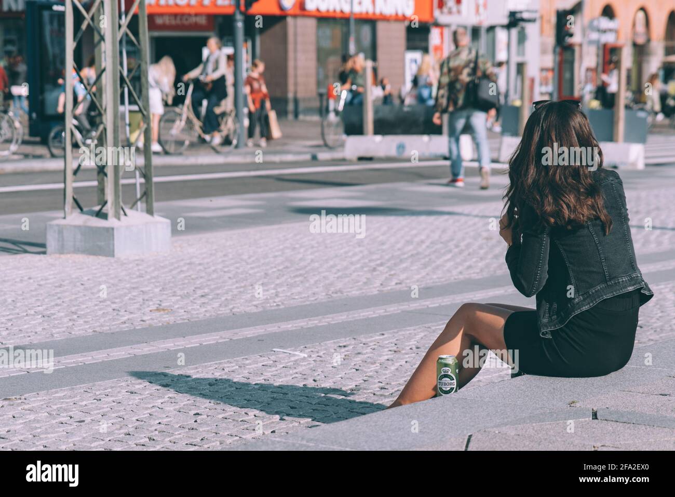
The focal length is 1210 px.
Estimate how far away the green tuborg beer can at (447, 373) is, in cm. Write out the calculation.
Endpoints: (447, 355), (447, 394)
Real span ≈ 15.4 cm
Apparent span = 394 - 355 = 39 px
Distance = focal length * real span / apparent span = 1210 * 15.4 / 39 = 477.8 cm
